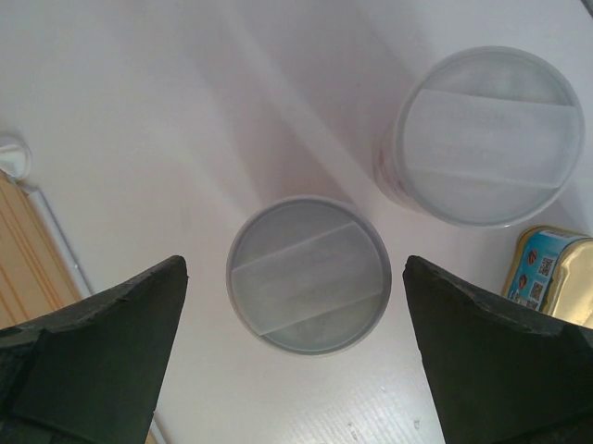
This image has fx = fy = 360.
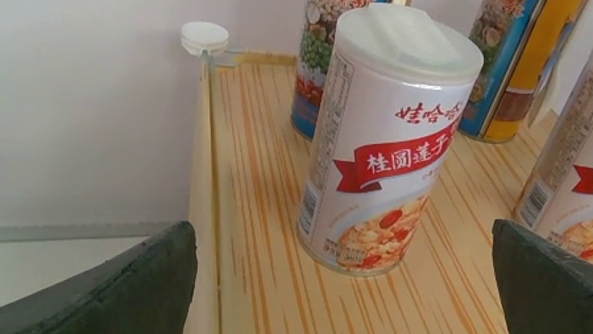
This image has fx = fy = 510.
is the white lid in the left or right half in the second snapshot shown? right
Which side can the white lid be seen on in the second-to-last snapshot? right
